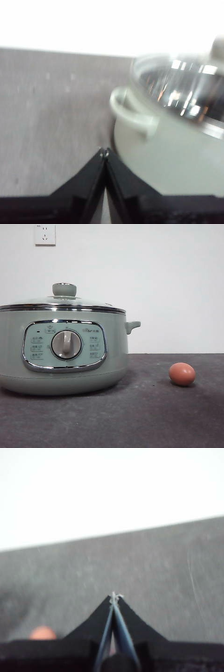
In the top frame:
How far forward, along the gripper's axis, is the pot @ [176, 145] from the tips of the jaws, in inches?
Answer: It's 3.2 in.
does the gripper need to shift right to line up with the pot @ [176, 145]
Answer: yes
